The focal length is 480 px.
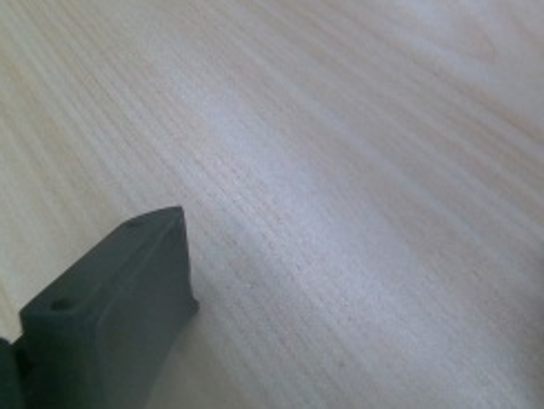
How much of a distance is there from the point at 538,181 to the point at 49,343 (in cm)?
13.1

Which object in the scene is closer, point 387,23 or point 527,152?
point 527,152

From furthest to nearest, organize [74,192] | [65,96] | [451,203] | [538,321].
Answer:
1. [65,96]
2. [74,192]
3. [451,203]
4. [538,321]

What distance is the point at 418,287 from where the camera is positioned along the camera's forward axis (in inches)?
4.94

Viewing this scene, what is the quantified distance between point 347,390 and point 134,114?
0.112 m

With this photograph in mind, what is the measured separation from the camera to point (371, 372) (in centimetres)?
11.7

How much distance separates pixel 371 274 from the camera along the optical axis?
0.424ft

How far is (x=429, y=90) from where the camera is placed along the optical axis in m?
0.158

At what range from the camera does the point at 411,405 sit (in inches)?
4.40

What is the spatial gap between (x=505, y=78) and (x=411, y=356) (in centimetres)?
10.1

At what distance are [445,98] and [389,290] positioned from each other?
0.230 feet

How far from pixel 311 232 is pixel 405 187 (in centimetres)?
3.1

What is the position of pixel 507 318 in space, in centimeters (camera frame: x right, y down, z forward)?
(6.1, 3.0, 11.8)

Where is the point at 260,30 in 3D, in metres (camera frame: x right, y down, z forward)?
(-0.003, -0.065, 0.183)

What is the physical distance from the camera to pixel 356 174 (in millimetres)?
146

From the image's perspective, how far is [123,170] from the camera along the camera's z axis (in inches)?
6.24

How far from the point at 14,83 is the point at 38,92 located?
0.037ft

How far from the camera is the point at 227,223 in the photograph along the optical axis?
0.471 ft

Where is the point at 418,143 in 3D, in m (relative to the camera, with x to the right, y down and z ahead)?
(0.047, -0.019, 0.148)

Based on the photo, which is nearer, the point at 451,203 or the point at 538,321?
the point at 538,321

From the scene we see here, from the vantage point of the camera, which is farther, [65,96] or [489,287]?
[65,96]

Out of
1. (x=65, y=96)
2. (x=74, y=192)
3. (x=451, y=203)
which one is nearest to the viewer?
(x=451, y=203)

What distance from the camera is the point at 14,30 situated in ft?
0.653
